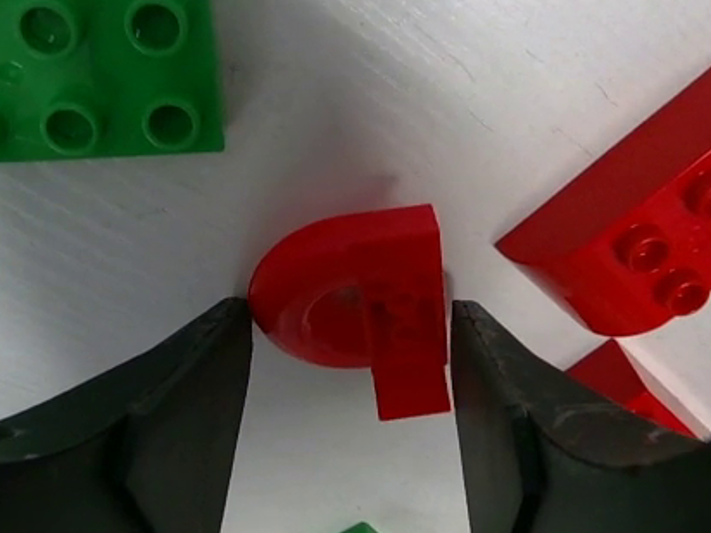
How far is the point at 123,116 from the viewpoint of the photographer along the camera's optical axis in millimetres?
114

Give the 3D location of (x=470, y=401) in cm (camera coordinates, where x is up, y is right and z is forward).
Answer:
(-2.3, 2.0, 11.6)

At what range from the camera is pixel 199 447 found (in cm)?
10.9

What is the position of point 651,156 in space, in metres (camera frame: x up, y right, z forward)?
(0.022, 0.058, 0.130)

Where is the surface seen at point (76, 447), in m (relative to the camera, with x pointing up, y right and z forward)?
(-0.018, -0.028, 0.069)

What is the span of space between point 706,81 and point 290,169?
0.276ft

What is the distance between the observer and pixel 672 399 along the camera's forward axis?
187 millimetres

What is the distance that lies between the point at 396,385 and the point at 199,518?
52mm

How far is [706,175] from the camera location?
12.3cm

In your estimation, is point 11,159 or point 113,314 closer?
point 11,159

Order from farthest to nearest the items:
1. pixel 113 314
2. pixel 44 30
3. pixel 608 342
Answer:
pixel 608 342
pixel 113 314
pixel 44 30

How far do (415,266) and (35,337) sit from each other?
0.282 ft

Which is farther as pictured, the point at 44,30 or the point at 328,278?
the point at 328,278

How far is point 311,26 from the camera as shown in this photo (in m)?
0.12

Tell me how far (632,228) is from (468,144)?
36 millimetres

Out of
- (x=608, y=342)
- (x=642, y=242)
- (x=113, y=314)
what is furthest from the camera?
(x=608, y=342)

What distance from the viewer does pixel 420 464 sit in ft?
0.63

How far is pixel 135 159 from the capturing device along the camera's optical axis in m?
0.13

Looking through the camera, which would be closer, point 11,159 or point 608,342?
point 11,159

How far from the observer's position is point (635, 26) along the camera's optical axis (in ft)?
0.41

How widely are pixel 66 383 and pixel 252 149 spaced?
7.4 centimetres

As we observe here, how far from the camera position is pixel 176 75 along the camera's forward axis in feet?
0.36
